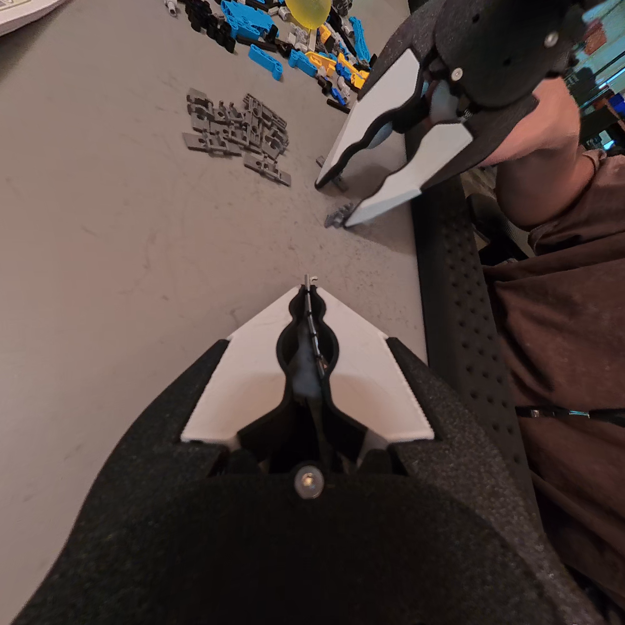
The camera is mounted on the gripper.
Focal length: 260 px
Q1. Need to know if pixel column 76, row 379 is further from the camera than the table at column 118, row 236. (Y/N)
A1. N

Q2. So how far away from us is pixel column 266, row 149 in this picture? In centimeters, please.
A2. 21.0

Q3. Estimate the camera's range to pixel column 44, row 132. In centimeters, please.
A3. 13.2

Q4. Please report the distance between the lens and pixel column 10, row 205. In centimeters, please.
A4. 11.5

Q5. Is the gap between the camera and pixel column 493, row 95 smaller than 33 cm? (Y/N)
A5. Y

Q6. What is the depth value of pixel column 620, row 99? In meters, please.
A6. 3.087

